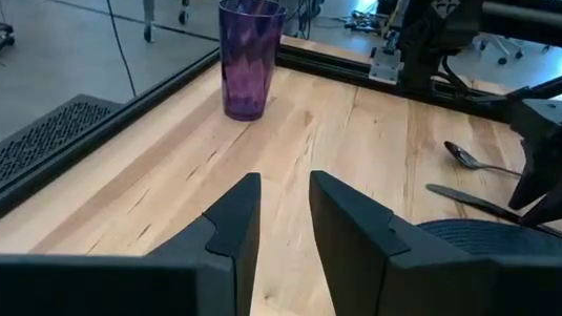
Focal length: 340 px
Query: how far the cup at (251,17) from gripper fingers
Result: roughly 0.336 meters
Query: is the gripper right of the spoon at (464,158)
Result: no
Query: The dark knife at (457,195): left or right of the hand?
Result: right
Query: Compute the distance along the gripper's forward axis from the finger tips to the dark knife at (457,195).
Result: roughly 0.263 meters
Query: Advance the TCP 0.47 meters along its approach direction: would it remain short of the spoon at (464,158)?
Result: no
Query: Would the jaws have to travel up or down in the wrist-cam image to be aimed directly at the dark knife at (457,195)?
Result: down
